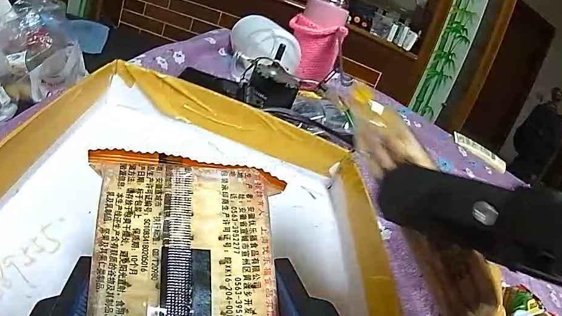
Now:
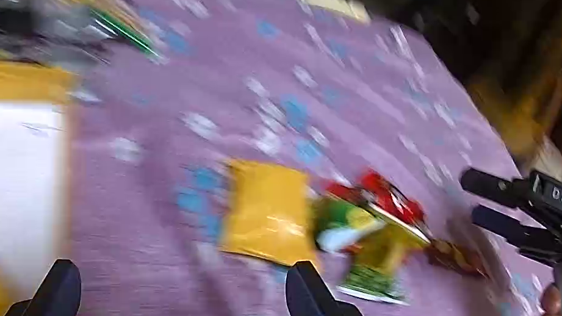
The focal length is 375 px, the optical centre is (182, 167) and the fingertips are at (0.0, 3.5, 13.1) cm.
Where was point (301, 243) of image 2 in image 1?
[503, 315]
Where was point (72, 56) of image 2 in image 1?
[330, 139]
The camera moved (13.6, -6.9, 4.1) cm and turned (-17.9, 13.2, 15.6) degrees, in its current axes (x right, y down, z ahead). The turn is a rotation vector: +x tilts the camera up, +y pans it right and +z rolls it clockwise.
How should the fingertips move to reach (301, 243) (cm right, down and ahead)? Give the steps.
Match in image 1: (503, 315)
Lens distortion: too large to triangulate
Estimated depth ≈ 22.6 cm
Right of the camera ≈ 7.5 cm
Down from the camera ≈ 4.8 cm
From the fingertips = (right, down, depth) - fingertips = (7.5, 4.8, 22.6) - (0.0, 3.5, 13.1) = (7.5, 1.3, 9.5) cm
Would closing now pinch that exact spot? no
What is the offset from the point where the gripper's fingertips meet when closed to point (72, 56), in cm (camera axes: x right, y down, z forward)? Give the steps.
Match in image 1: (330, 139)
Lens distortion: too large to triangulate
Estimated depth ≈ 33.2 cm
Right of the camera ≈ -10.4 cm
Down from the camera ≈ -10.4 cm
From the fingertips = (right, down, depth) - fingertips = (-10.4, -10.4, 33.2) - (0.0, 3.5, 13.1) = (-10.4, -13.9, 20.1) cm
Would closing now pinch that exact spot? no
